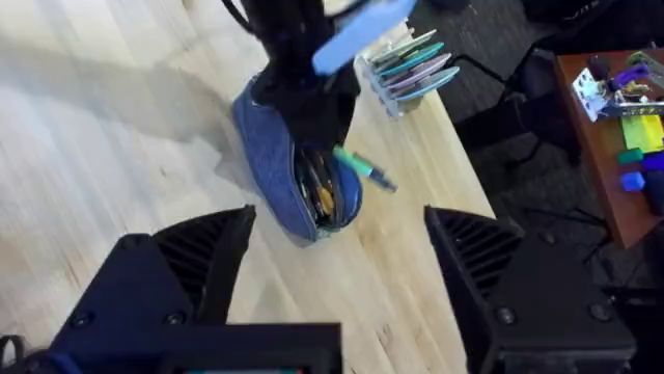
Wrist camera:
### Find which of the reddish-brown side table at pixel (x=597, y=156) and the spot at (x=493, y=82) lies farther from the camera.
the spot at (x=493, y=82)

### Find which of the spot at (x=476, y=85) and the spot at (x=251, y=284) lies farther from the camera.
the spot at (x=476, y=85)

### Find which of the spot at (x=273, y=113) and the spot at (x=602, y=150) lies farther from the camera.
the spot at (x=602, y=150)

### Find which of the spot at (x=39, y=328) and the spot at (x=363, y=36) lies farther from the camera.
the spot at (x=39, y=328)

